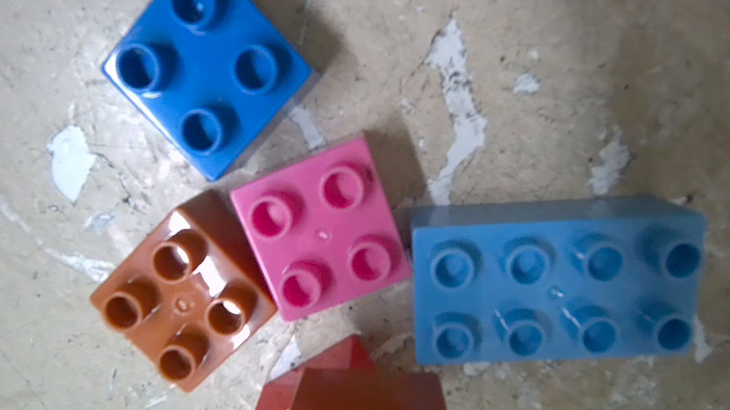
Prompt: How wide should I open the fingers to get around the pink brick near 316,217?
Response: 3 cm

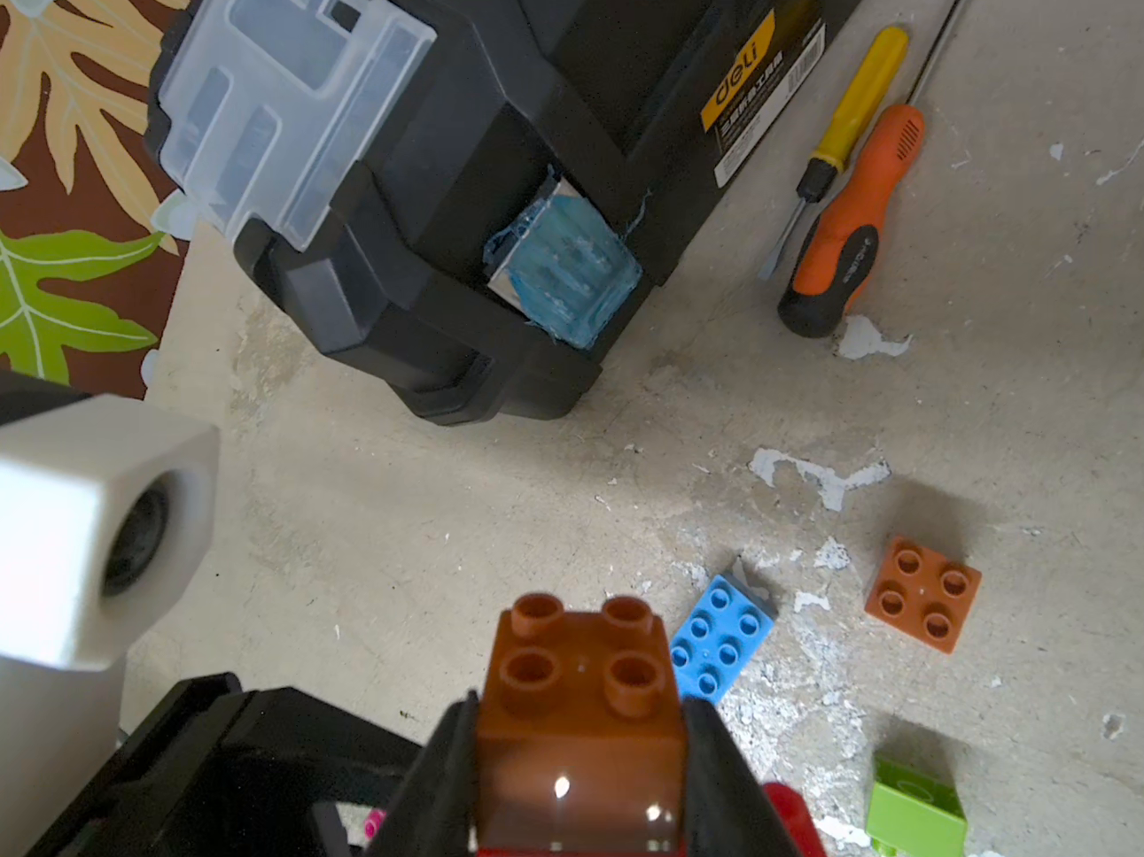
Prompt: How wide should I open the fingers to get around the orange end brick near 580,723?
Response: 3 cm

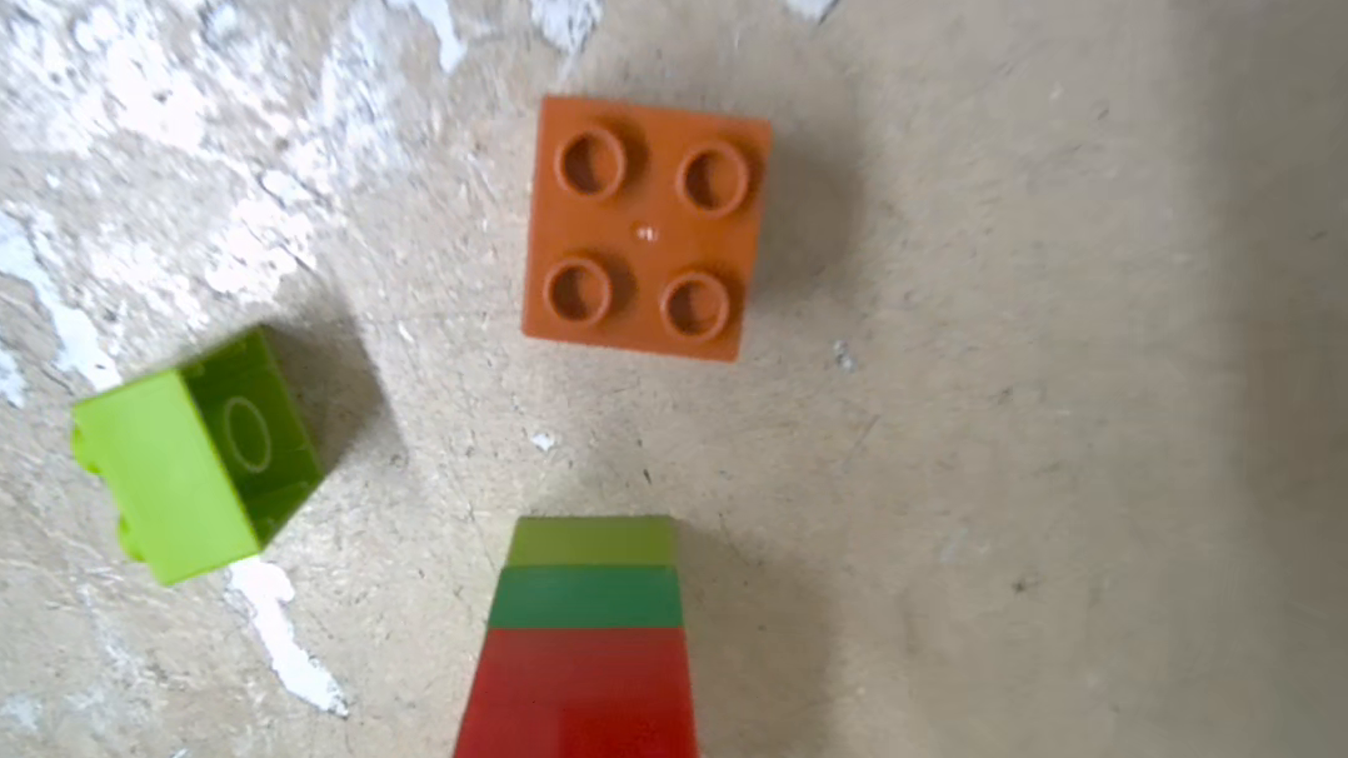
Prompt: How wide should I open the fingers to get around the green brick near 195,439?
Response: 3 cm

